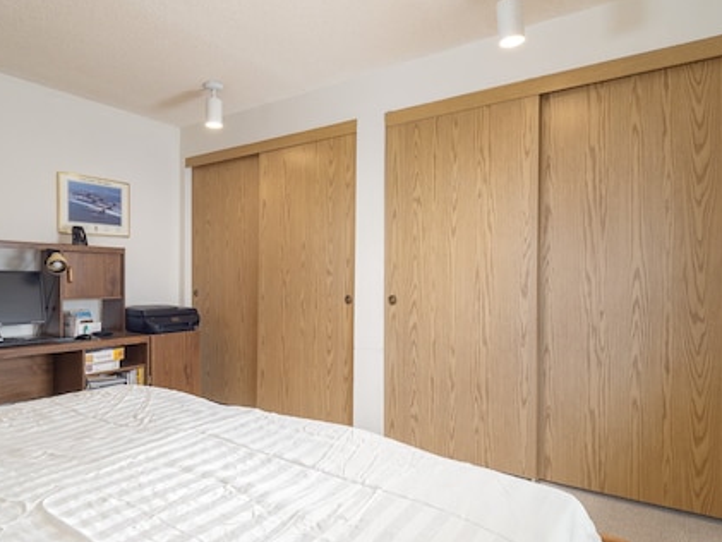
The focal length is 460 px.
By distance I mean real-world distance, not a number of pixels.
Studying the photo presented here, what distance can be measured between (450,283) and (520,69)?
3.98 feet

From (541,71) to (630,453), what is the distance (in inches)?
78.0

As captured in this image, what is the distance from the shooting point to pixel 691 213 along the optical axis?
211 cm

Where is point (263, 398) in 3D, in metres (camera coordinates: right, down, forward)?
(-0.75, 0.98, 3.48)

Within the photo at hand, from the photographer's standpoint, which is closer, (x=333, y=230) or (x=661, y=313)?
(x=661, y=313)

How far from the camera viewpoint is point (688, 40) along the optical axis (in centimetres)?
213

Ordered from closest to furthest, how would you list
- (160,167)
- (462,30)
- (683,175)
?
(683,175) → (462,30) → (160,167)

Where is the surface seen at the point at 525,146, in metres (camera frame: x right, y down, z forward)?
(0.88, -0.65, 2.50)

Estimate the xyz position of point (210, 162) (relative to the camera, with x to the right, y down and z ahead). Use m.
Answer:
(-1.27, -0.90, 3.93)

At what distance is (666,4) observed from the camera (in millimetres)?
2193

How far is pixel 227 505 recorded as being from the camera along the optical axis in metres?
1.04

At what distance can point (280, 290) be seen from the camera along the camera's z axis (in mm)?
3421

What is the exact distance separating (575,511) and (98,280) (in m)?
3.37

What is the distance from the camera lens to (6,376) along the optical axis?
298 cm

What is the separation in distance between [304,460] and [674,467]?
183 centimetres

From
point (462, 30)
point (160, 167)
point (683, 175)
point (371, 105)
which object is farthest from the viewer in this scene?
point (160, 167)

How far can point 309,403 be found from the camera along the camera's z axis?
3.23 meters

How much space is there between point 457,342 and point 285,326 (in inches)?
52.2

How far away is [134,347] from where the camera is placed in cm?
345

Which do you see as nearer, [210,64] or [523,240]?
[523,240]

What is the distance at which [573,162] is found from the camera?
7.90 ft

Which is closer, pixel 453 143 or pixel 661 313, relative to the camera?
pixel 661 313

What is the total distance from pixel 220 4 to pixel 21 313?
228cm
